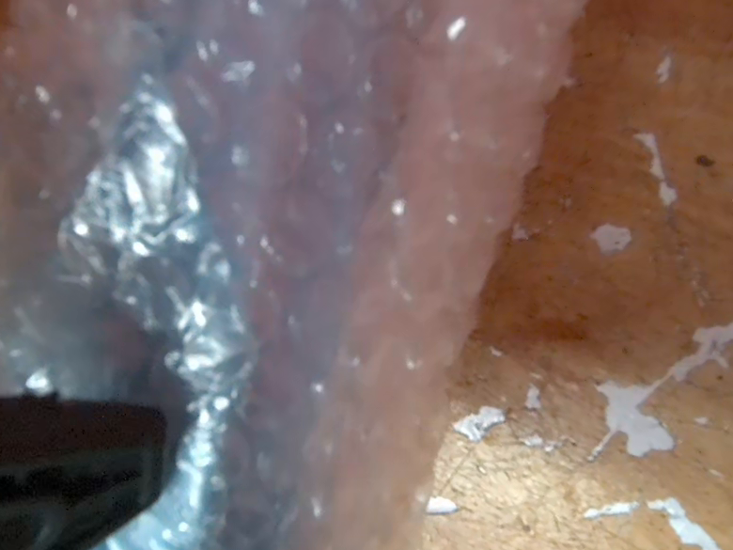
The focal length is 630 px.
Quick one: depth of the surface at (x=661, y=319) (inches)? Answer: 5 inches
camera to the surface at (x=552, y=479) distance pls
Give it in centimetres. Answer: 14 centimetres
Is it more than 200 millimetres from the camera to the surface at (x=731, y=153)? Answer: no
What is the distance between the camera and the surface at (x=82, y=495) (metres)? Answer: 0.08 metres
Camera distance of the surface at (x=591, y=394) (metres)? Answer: 0.13 metres
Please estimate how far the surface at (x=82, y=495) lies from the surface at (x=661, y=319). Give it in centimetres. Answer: 11 centimetres
